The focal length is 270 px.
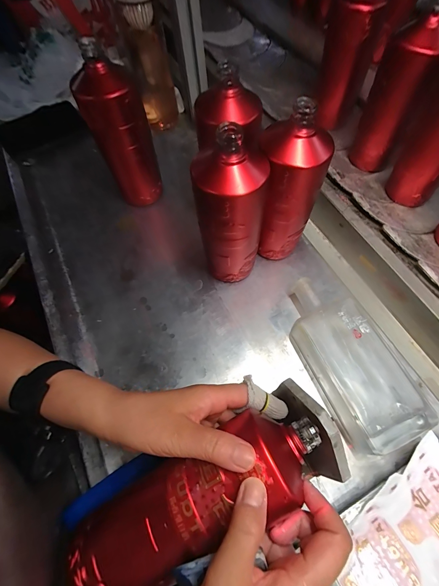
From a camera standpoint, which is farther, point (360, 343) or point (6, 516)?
point (360, 343)

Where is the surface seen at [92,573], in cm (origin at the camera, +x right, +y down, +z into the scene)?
(-9.3, 20.7, 19.9)

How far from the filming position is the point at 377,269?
0.418 metres

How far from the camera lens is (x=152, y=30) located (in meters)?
0.570

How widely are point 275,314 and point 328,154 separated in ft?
0.703

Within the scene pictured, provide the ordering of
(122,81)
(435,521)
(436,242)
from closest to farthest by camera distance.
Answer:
1. (435,521)
2. (122,81)
3. (436,242)

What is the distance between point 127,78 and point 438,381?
2.001 feet

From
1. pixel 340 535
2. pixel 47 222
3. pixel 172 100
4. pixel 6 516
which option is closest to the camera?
pixel 340 535

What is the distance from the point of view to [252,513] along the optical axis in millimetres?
169

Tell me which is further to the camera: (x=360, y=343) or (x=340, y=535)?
(x=360, y=343)

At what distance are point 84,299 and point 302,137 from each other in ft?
1.205

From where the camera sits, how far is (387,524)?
0.268 m

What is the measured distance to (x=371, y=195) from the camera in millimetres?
473

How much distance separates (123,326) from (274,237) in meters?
0.252

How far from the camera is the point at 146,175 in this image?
1.558ft

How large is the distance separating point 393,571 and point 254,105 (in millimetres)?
550

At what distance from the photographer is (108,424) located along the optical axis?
0.218 metres

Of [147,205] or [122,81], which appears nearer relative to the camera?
[122,81]

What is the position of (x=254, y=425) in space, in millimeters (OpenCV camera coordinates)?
(30, 110, 220)

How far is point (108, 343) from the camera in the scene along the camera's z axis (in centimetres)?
39.3

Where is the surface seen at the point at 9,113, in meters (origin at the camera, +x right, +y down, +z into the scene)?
(-0.478, -0.407, 0.681)

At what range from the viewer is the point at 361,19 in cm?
42.8

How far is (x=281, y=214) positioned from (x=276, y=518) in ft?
1.042
